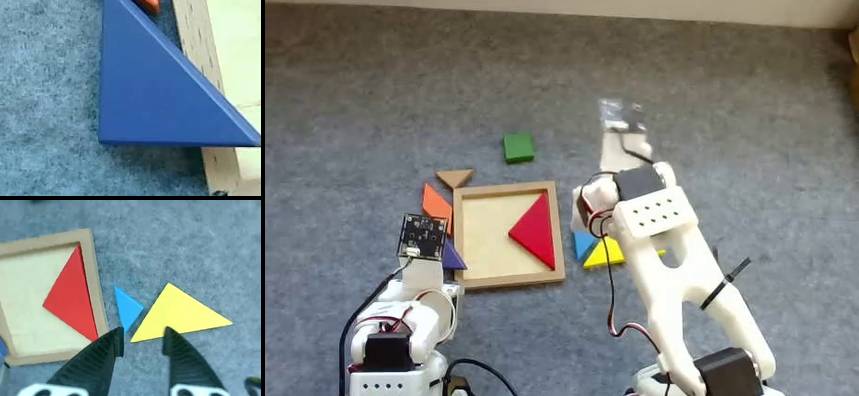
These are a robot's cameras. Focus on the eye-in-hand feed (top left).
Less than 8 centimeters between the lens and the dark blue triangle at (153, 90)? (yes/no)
No.
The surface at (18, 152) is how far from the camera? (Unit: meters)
Roughly 0.141 meters.
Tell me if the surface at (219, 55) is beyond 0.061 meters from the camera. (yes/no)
Yes.
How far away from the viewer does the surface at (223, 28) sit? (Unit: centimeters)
13.9 centimeters.
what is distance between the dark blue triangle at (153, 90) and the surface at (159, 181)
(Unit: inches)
They're about 1.1 inches apart.
